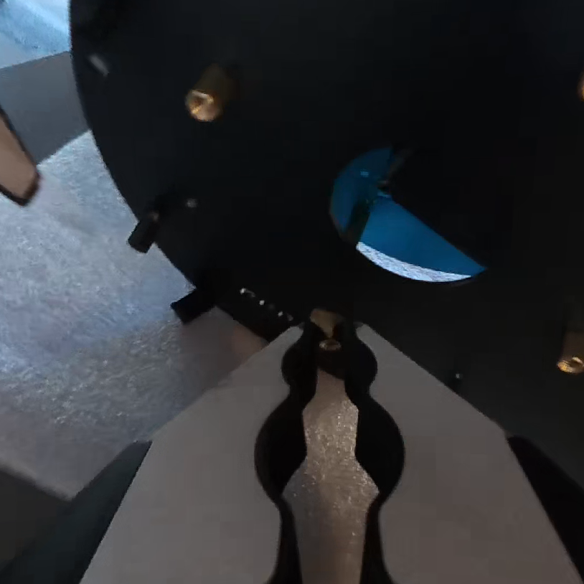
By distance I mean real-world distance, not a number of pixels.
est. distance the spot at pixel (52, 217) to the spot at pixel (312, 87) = 4.3 inches
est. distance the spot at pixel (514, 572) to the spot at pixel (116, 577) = 2.0 inches
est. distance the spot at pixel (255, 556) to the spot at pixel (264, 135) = 3.4 inches
